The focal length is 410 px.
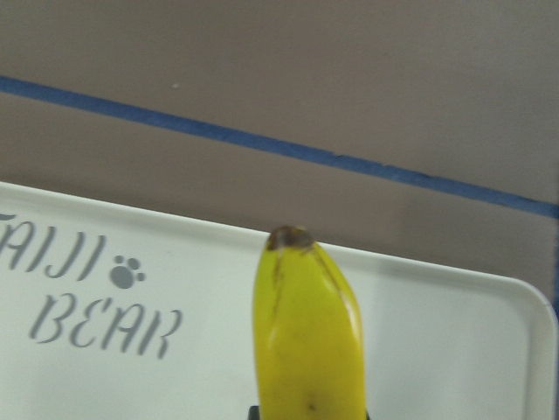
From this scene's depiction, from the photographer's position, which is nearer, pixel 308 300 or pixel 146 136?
pixel 308 300

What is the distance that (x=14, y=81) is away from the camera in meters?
0.244

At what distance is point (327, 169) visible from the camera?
26.2cm

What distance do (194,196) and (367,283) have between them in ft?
0.394

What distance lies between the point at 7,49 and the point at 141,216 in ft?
0.434

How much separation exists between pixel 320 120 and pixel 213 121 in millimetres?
69

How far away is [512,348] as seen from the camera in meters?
0.260

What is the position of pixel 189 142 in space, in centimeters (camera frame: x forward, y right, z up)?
(25.3, -5.7, 4.4)

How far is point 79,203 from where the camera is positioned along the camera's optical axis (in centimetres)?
23.5

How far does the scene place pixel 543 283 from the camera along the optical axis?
0.272m

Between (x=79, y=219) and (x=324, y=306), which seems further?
(x=79, y=219)

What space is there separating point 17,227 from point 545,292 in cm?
33.4

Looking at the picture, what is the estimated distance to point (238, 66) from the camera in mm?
262

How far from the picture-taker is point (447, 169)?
0.894 ft

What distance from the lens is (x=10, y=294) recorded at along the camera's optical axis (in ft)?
0.748

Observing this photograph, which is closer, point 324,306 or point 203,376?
point 324,306

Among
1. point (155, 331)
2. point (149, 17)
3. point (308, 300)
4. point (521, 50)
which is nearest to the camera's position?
point (308, 300)

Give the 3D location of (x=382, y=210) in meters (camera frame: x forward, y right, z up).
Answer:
(0.264, 0.066, 0.001)

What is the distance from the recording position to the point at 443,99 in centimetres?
27.8

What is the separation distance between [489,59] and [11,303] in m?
0.343

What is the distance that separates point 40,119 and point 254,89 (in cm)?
13.1

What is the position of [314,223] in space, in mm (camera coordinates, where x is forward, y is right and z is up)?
(257, 22, -7)

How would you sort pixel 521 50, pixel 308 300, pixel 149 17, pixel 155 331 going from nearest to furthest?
1. pixel 308 300
2. pixel 155 331
3. pixel 149 17
4. pixel 521 50
